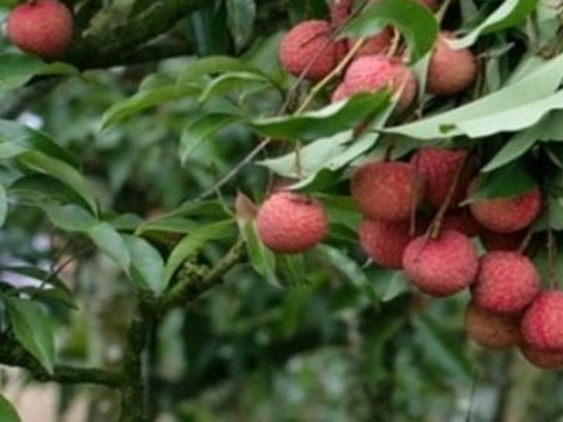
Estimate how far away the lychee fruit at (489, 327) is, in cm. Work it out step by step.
Endpoints: (464, 322), (521, 337)
True size: about 2.6 cm
Size in the image = sqrt((521 - 464)^2 + (337 - 322)^2) = 59 px
Focal length: about 2970 px
Depth = focal length * true size / size in the image = 2970 * 2.6 / 59 = 130.9 cm
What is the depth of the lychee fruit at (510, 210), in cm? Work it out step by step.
Endpoints: (472, 215), (542, 201)
True size: about 3.2 cm
Size in the image = sqrt((542 - 472)^2 + (215 - 201)^2) = 71 px
Depth = focal length * true size / size in the image = 2970 * 3.2 / 71 = 133.9 cm
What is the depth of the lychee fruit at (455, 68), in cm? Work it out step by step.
Endpoints: (444, 33), (444, 95)
True size: about 2.7 cm
Size in the image = 95 - 33 = 62 px
Depth = focal length * true size / size in the image = 2970 * 2.7 / 62 = 129.3 cm
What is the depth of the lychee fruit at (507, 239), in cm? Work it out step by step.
Endpoints: (481, 239), (528, 237)
True size: about 2.1 cm
Size in the image = sqrt((528 - 481)^2 + (239 - 237)^2) = 47 px
Depth = focal length * true size / size in the image = 2970 * 2.1 / 47 = 132.7 cm
